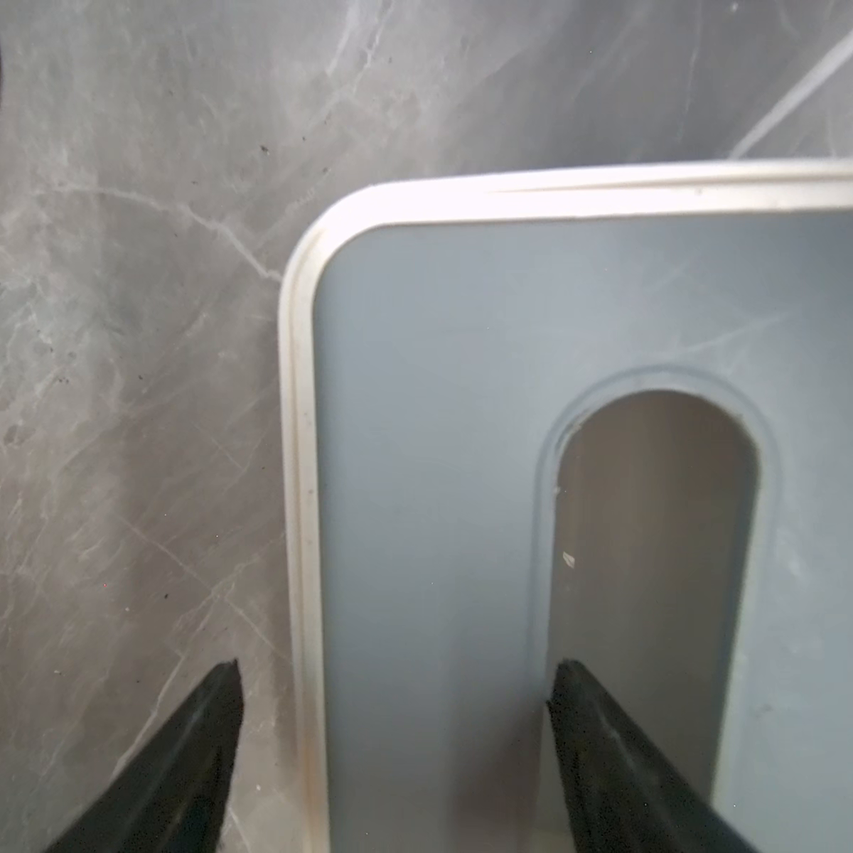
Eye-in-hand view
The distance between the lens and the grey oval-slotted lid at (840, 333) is 74 millimetres.
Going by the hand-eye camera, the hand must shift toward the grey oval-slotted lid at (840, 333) up.
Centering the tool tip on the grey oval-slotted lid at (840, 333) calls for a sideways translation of 68 millimetres to the right.
